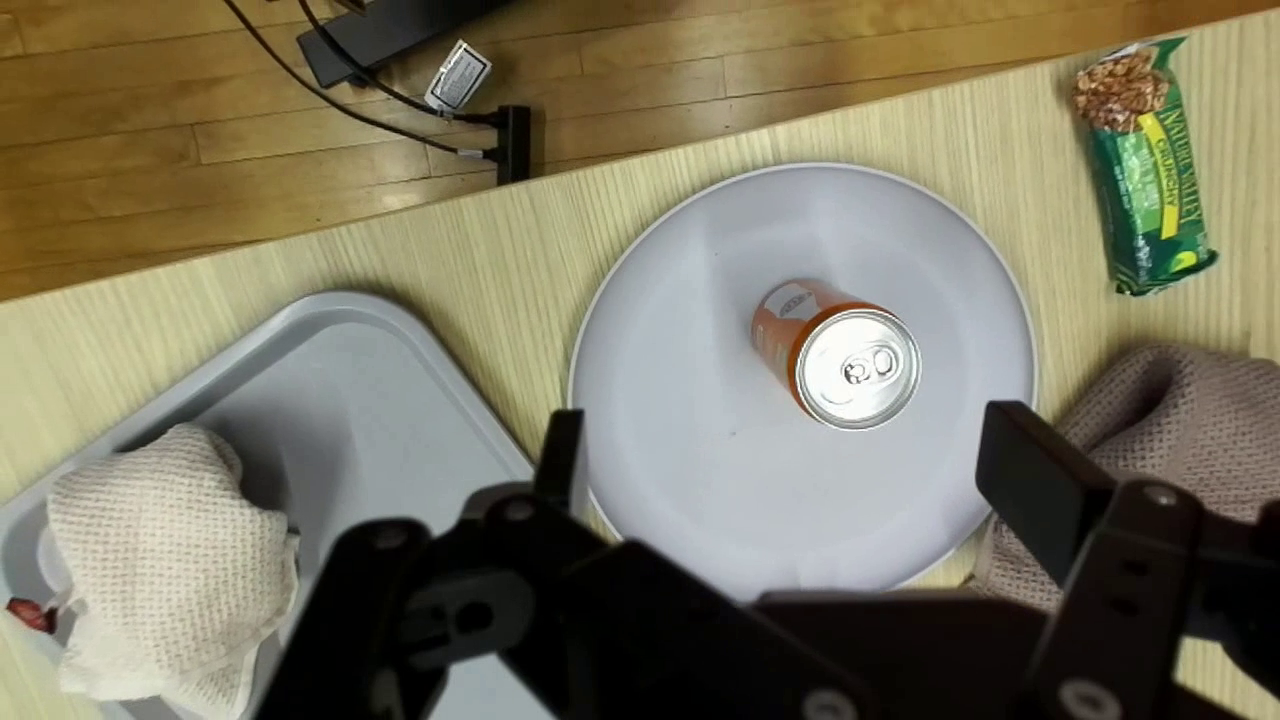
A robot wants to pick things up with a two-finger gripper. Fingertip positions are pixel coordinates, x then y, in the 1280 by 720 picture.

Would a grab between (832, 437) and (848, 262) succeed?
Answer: Yes

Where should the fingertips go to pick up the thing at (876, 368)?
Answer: [[782, 416], [890, 288]]

